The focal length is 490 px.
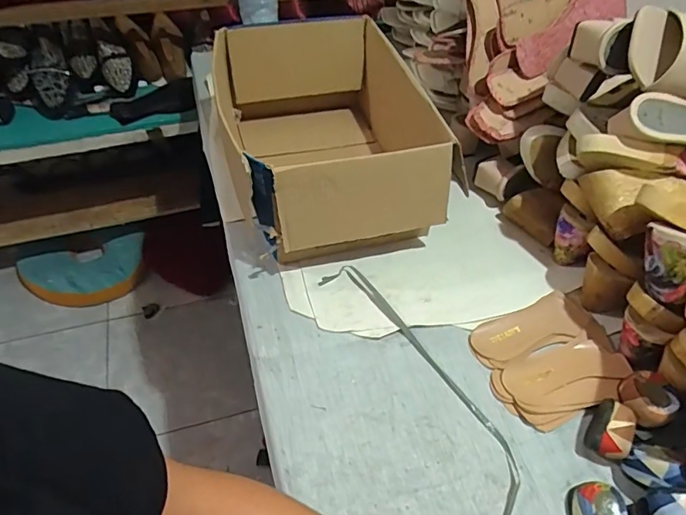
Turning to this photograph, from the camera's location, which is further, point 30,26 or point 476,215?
point 30,26

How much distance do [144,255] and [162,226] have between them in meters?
0.109

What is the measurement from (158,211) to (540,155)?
118.2cm

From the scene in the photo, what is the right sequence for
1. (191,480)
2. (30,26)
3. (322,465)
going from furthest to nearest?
1. (30,26)
2. (322,465)
3. (191,480)

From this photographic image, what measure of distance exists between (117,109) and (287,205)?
69.8 centimetres

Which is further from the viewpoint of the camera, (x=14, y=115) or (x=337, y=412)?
(x=14, y=115)

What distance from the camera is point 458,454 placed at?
551 millimetres

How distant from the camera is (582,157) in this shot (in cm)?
59.1

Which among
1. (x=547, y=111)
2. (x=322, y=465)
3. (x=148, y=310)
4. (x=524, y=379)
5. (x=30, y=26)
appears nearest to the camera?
(x=322, y=465)

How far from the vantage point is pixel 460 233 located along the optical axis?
761 millimetres

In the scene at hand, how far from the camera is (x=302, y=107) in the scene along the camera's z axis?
0.900m

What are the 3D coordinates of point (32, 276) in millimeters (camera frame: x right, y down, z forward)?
(-907, 57, 1461)

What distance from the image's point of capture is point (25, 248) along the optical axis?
1.511 meters

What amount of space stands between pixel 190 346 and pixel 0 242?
576 mm

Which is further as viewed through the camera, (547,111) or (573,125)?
(547,111)

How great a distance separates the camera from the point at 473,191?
79.2cm

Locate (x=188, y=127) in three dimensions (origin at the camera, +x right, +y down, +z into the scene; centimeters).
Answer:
(-36.5, -30.6, 117.8)

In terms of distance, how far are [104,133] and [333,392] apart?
0.842m

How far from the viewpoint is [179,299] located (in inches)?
60.70

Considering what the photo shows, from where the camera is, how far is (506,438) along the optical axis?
0.564 m

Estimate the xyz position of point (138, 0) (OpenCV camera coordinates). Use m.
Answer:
(-0.410, -0.516, 1.011)

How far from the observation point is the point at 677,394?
53.3 cm

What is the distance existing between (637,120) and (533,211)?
217 mm
